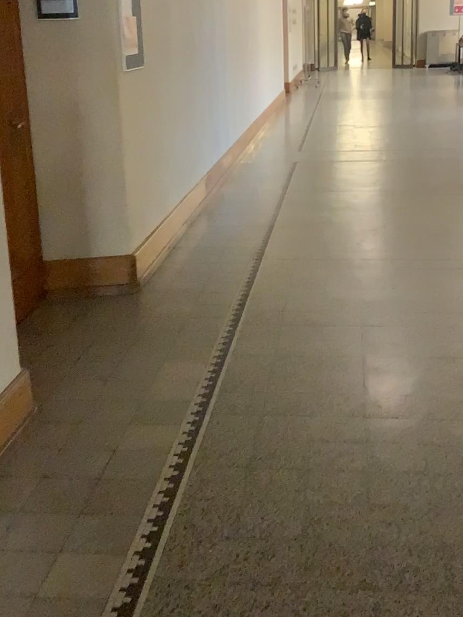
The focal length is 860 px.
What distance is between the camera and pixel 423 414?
329 centimetres

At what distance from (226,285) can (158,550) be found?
2.51 metres

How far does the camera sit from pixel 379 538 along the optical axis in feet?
8.38

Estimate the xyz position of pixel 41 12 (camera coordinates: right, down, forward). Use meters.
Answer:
(-1.00, -1.55, 4.38)

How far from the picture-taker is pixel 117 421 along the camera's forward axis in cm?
333

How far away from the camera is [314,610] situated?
2275mm

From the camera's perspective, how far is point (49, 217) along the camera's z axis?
4.70 meters

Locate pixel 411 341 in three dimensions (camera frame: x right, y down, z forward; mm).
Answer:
(834, 153, 3985)

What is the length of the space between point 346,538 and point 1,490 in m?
1.14

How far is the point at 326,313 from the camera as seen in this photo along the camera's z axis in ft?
14.4

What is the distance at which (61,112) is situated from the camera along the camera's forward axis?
15.0 feet

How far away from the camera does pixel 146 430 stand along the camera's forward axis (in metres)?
3.26

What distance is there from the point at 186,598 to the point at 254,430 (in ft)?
3.15

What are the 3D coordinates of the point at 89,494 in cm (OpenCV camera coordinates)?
(-46, 59, 284)

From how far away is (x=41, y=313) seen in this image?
178 inches
